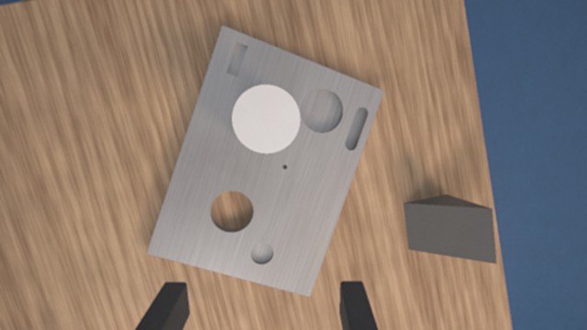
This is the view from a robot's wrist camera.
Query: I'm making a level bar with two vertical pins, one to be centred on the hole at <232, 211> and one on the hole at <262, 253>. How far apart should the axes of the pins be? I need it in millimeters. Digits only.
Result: 48
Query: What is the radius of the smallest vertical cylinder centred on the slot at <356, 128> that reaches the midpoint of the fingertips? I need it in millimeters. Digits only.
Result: 121
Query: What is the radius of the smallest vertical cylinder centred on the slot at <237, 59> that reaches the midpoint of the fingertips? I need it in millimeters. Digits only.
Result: 130
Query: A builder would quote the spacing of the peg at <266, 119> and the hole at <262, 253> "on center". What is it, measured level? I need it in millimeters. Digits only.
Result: 121
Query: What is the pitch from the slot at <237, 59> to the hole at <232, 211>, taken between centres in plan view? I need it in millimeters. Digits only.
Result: 133
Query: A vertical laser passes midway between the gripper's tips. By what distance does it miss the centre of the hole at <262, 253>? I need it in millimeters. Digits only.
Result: 44
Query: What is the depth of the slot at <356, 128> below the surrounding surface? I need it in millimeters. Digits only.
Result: 8
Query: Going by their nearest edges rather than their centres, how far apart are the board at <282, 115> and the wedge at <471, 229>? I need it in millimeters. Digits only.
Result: 63
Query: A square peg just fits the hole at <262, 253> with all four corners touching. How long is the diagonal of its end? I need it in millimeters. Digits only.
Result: 21
